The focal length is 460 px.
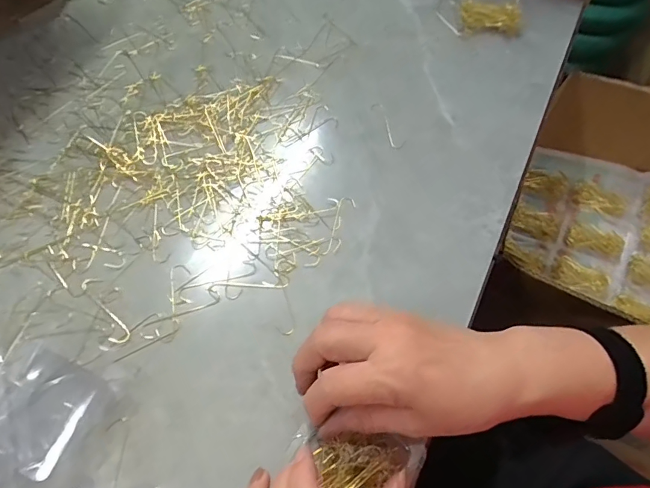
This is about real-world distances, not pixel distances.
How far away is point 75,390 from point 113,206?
155 millimetres

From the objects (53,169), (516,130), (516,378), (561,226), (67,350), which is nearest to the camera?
(516,378)

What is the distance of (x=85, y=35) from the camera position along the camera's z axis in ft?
1.683

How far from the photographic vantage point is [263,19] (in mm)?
544

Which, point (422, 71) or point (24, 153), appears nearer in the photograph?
point (24, 153)

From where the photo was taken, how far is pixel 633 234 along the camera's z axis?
2.149 feet

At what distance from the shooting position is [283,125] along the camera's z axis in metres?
0.451

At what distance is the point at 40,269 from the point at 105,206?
7.1 cm

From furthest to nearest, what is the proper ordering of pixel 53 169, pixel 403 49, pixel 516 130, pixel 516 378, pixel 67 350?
pixel 403 49 → pixel 516 130 → pixel 53 169 → pixel 67 350 → pixel 516 378

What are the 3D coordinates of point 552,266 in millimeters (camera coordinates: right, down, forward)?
(320, 32, 639)

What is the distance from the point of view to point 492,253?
1.239 feet

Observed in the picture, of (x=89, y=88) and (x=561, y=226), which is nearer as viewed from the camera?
(x=89, y=88)

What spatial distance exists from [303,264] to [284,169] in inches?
3.95

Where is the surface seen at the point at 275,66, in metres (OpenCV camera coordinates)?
(-0.055, -0.195, 0.500)

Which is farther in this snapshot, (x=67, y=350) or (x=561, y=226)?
(x=561, y=226)

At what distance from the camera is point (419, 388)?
0.804 ft

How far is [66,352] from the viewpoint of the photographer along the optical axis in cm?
32.4

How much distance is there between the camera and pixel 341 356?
264mm

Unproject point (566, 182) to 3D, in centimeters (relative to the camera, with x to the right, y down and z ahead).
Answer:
(37.8, -9.7, 71.4)

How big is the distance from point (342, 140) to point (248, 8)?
0.241 meters

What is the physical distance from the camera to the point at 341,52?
51.0 cm

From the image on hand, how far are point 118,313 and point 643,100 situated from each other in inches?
31.41

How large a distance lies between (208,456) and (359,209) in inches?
8.77
